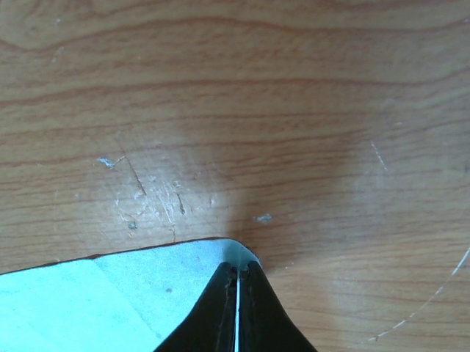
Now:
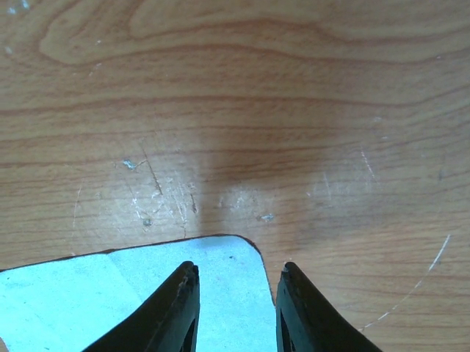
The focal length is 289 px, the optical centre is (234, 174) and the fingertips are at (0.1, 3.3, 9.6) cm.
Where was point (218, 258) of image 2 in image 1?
[212, 263]
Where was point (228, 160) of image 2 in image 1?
[217, 155]
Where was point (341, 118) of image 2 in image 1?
[345, 101]
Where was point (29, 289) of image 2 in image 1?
[16, 296]
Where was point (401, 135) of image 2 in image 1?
[419, 119]
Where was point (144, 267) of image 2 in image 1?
[133, 273]
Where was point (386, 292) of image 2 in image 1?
[402, 299]
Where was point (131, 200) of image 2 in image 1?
[113, 201]
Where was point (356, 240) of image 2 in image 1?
[367, 243]
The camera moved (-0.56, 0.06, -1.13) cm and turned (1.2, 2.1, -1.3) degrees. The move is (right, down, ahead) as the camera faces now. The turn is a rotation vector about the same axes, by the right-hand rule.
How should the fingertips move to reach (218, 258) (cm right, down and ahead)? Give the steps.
Match in image 1: (212, 263)
Lens distortion: small
With the camera's turn undone = (212, 263) rotated by (-1.2, -2.1, 1.3) degrees = (199, 269)
Shift in x = 199 − 218 = -19 px
Pixels from centre = 199 − 234 = -35 px
Depth = (focal length × move right − pixels from centre × move ahead) ÷ shift = (289 × (-0.56) − (-35) × (-1.13)) ÷ (-19) = (-161.84 − 39.55) ÷ (-19) = -201.39 ÷ (-19) = 10.6 cm
Right of the camera = (x − centre x) × depth ÷ focal length = (218 − 234) × 10.6 ÷ 289 = -0.6 cm
Down from the camera = (y − centre y) × depth ÷ focal length = (258 − 174) × 10.6 ÷ 289 = 3.1 cm
Offset = (right, down, depth) − fingertips = (-0.6, 3.1, 10.6) − (0.1, 3.3, 9.6) = (-0.7, -0.2, 1.0) cm
Between the fingers? maybe
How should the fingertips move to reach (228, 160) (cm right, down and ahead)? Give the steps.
Match in image 1: (217, 155)
Lens distortion: small
With the camera's turn undone = (217, 155) rotated by (-1.2, -2.1, 1.3) degrees = (207, 161)
Shift in x = 207 − 228 = -21 px
Pixels from centre = 207 − 234 = -27 px
Depth = (focal length × move right − pixels from centre × move ahead) ÷ shift = (289 × (-0.56) − (-27) × (-1.13)) ÷ (-21) = (-161.84 − 30.51) ÷ (-21) = -192.35 ÷ (-21) = 9.2 cm
Right of the camera = (x − centre x) × depth ÷ focal length = (228 − 234) × 9.2 ÷ 289 = -0.2 cm
Down from the camera = (y − centre y) × depth ÷ focal length = (160 − 174) × 9.2 ÷ 289 = -0.4 cm
Offset = (right, down, depth) − fingertips = (-0.2, -0.4, 9.2) − (0.1, 3.3, 9.6) = (-0.3, -3.7, -0.4) cm
Between the fingers? no
